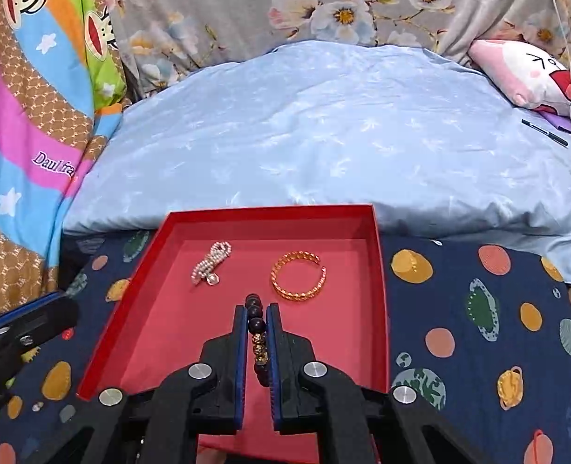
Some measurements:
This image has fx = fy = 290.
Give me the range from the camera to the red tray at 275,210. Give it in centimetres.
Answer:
Roughly 31.3 cm from the viewpoint.
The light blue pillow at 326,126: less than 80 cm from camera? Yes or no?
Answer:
yes
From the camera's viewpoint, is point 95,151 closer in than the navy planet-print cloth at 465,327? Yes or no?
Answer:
no
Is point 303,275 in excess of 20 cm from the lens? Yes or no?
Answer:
yes
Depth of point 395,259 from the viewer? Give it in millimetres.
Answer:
Approximately 297 mm.
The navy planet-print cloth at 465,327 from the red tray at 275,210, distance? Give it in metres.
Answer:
Around 0.233 m, point to point.
